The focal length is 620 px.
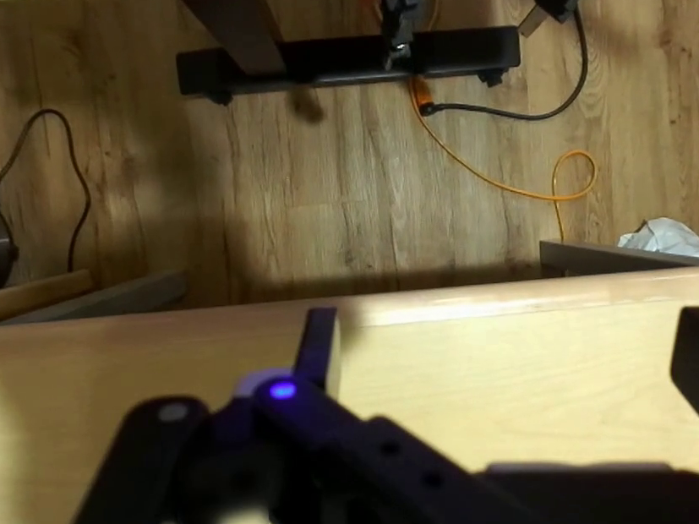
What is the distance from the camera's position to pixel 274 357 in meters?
0.565

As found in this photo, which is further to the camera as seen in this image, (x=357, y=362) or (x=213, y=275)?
(x=213, y=275)

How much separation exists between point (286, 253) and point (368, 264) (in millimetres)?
178

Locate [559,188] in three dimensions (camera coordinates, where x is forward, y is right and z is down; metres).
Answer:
(1.324, 0.457, -0.159)

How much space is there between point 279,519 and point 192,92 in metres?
1.230

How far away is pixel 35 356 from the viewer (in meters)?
0.565

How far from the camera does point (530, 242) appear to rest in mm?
1337

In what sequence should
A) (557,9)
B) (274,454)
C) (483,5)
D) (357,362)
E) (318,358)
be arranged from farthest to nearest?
(483,5), (557,9), (357,362), (318,358), (274,454)

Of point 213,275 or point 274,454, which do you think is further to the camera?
point 213,275

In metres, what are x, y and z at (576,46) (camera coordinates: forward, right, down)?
(1.297, 0.485, -0.459)

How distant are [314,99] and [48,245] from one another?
0.633m

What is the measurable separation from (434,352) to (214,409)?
20.5cm

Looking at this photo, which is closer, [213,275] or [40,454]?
[40,454]

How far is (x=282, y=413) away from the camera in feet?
0.362

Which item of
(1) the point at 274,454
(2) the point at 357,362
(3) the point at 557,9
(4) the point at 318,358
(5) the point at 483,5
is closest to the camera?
(1) the point at 274,454

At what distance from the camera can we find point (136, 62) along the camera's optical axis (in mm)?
1317

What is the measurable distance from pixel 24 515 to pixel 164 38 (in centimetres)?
101.1

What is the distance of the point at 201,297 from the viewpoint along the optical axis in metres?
1.358

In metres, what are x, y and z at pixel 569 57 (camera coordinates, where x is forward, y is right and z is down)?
(1.300, 0.469, -0.436)

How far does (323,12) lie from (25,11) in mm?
598

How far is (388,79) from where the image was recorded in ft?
4.204

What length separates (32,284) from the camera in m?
1.114

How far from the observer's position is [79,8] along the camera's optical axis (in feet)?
4.299
